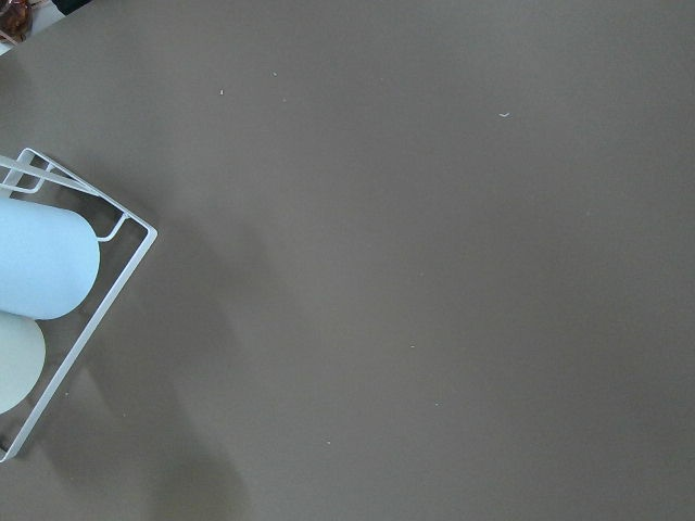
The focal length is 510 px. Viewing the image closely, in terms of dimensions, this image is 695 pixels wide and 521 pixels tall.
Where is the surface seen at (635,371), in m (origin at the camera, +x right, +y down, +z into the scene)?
(0.224, 0.085, 0.393)

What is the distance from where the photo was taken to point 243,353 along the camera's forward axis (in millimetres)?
411

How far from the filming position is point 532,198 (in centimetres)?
40.4

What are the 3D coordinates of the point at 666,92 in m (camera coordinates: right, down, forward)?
(0.254, -0.137, 0.402)

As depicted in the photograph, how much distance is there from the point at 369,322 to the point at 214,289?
130 mm

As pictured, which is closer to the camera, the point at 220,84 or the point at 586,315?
the point at 586,315

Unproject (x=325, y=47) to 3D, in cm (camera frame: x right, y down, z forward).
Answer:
(-1.9, -18.0, 41.9)

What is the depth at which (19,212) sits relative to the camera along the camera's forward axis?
29.9 cm

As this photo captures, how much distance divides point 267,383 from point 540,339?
220 millimetres

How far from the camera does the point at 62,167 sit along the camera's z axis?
0.422 metres

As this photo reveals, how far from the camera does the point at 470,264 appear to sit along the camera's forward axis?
1.326 feet

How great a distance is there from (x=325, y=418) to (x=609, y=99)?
13.50 inches

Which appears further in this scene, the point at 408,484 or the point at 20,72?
the point at 20,72

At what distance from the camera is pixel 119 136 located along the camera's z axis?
1.397ft

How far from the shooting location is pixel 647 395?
15.43 inches

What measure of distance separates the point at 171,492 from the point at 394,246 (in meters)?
0.269

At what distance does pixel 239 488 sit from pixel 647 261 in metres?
0.372

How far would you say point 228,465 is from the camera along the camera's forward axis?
0.407 metres

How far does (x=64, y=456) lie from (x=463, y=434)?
1.069ft

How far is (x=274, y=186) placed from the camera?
41.6cm
